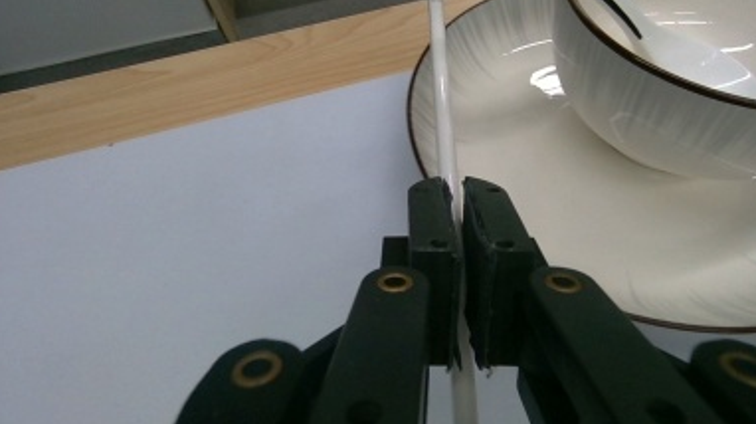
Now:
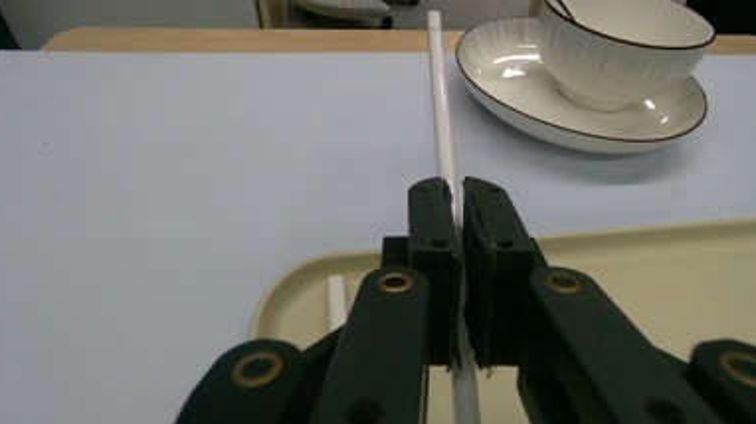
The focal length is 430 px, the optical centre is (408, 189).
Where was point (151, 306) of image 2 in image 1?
out of view
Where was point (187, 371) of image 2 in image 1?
out of view
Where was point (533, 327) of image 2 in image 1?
on the gripper
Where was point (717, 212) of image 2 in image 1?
out of view
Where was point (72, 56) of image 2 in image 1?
out of view
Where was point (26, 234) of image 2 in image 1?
out of view
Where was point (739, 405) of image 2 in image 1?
on the gripper
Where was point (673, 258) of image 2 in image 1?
out of view
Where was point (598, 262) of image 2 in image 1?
out of view
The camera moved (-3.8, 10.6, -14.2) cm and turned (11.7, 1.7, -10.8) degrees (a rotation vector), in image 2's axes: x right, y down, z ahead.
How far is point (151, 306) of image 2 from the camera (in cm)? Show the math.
In image 1: out of view, so can't triangulate
Depth ≈ 18.1 cm
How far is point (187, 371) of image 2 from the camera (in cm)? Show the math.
In image 1: out of view, so can't triangulate
Depth ≈ 16.2 cm
